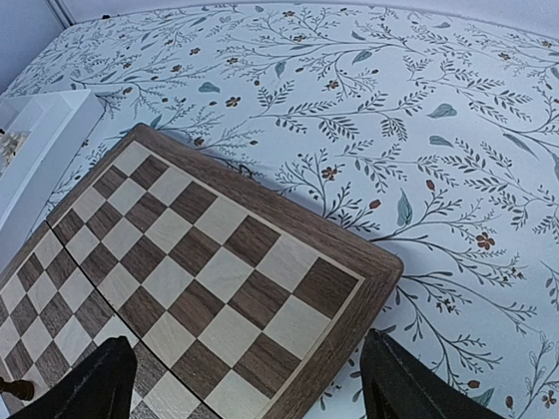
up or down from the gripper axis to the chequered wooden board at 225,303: down
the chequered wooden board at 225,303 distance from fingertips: 120 millimeters
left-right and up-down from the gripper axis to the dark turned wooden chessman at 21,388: left by 171 millimeters / down by 139 millimeters
